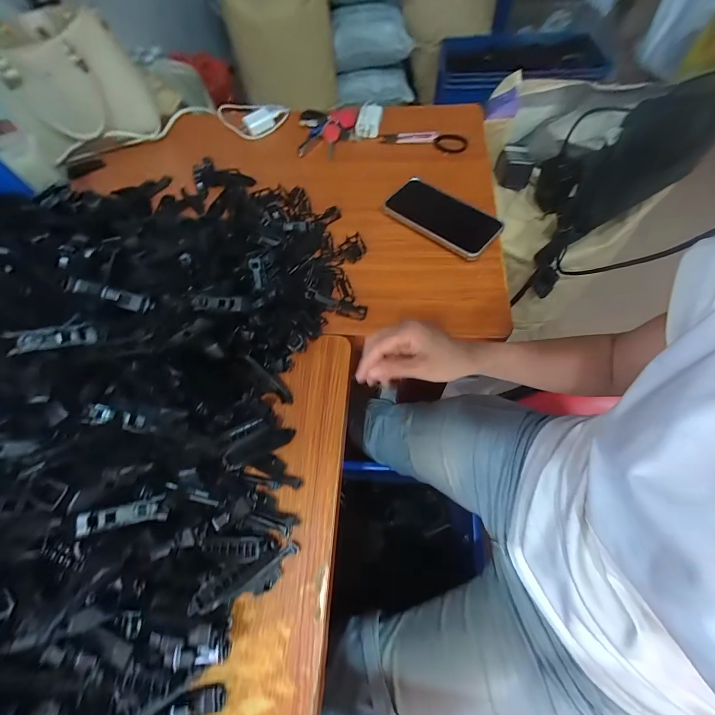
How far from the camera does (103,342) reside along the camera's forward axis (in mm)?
306

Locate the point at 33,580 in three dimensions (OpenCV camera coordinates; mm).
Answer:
(-243, 167, 248)

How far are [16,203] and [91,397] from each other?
32.5 cm

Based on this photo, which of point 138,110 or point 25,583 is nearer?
point 25,583

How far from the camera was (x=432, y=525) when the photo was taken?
70.9 centimetres

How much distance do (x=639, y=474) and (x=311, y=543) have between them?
11.12 inches

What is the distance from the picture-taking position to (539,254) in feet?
2.154

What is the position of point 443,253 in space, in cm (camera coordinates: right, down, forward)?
(12.3, -14.9, 47.0)

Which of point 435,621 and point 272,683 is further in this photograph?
point 435,621

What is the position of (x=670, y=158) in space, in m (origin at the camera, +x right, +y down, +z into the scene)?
(0.471, -0.300, 0.497)

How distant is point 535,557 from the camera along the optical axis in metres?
0.338

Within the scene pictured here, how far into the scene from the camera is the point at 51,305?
320mm

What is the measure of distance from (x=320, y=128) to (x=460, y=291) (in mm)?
414

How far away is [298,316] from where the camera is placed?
405 mm

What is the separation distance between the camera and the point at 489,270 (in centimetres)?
44.4

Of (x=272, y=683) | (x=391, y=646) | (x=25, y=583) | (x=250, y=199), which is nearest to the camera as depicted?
(x=25, y=583)

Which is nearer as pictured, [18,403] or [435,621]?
[18,403]

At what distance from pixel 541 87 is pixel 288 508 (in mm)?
825

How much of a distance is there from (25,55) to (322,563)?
814mm

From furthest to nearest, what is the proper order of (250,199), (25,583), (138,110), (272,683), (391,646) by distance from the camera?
1. (138,110)
2. (250,199)
3. (391,646)
4. (272,683)
5. (25,583)

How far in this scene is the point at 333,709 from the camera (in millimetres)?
393

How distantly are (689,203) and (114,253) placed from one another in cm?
184.0

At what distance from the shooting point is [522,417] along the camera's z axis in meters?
0.455
